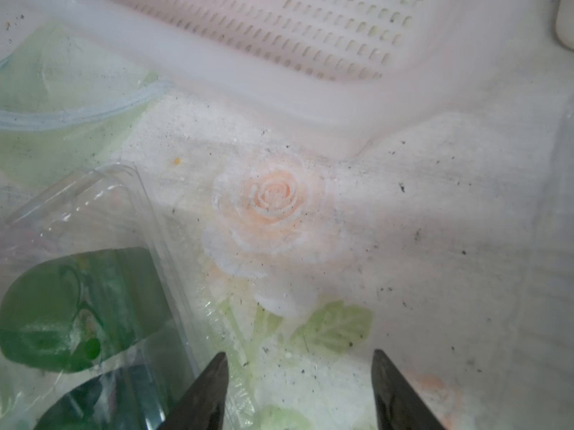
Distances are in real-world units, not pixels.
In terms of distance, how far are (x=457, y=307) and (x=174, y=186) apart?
210mm

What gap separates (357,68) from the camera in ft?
0.60

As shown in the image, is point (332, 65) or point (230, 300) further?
point (332, 65)

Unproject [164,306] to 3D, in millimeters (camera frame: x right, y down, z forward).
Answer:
(-87, 61, 175)

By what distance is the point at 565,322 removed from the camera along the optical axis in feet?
0.40

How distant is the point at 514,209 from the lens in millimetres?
141

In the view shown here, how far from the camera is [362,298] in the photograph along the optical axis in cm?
14.8

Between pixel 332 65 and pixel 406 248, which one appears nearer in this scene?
pixel 406 248

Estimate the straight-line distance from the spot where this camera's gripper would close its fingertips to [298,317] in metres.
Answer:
0.06

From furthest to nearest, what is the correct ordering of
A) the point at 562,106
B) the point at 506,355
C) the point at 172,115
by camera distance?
the point at 172,115, the point at 562,106, the point at 506,355

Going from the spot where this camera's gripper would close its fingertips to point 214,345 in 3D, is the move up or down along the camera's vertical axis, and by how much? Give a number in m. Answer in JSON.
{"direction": "down", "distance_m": 0.028}

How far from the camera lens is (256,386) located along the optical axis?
5.90 inches

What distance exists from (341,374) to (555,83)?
221mm

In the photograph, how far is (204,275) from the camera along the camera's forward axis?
174 millimetres

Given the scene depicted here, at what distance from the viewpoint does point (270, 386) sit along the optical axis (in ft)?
0.49

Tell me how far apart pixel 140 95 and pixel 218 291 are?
0.594ft

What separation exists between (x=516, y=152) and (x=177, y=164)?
0.24 meters

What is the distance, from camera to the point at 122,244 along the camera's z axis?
0.19 m

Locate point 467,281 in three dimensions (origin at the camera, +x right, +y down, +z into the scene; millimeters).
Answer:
(108, 37, 138)

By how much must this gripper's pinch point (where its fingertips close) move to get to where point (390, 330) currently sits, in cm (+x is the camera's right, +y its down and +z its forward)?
(5.8, 1.1, 4.7)

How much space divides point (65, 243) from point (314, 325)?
21.3 cm

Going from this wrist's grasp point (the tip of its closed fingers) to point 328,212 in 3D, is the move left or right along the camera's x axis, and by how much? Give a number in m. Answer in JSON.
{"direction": "right", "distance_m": 0.023}

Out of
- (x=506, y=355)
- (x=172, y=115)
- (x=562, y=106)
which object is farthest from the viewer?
(x=172, y=115)

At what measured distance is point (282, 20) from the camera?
20.9cm

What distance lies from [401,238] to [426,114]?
8.3 centimetres

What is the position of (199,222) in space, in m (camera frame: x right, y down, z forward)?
(-0.065, 0.006, 0.184)

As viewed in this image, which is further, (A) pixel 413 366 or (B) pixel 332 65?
(B) pixel 332 65
